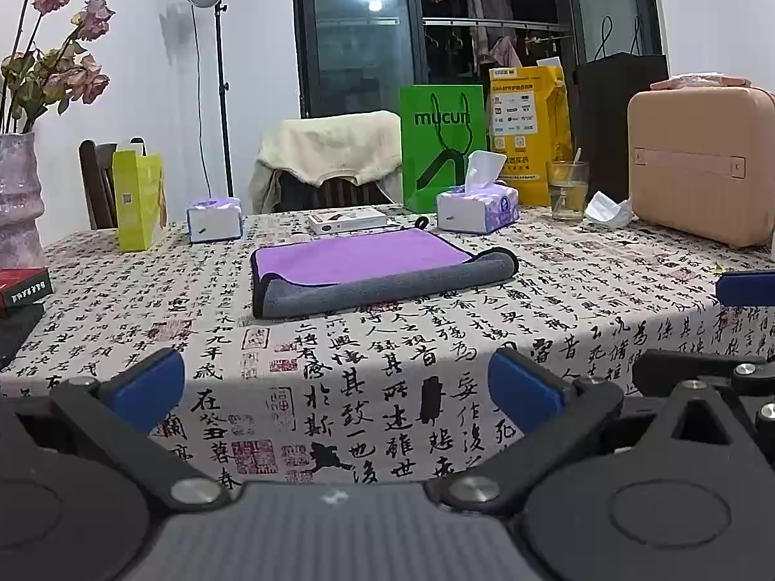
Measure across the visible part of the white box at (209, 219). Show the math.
Actual size ≈ 10.2 cm
Opposite edges: (187, 222), (242, 216)
Size in pixels = √((242 − 187)² + (222 − 216)²) = 55 px
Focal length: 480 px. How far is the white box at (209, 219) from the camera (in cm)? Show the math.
Depth = focal length × actual size / size in pixels = 480 × 10.2 / 55 = 89.0 cm
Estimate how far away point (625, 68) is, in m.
0.76
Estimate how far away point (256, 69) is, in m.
2.23
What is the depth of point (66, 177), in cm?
105.8
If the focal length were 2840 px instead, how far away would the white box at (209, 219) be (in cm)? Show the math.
Depth = focal length × actual size / size in pixels = 2840 × 10.2 / 55 = 526.7 cm
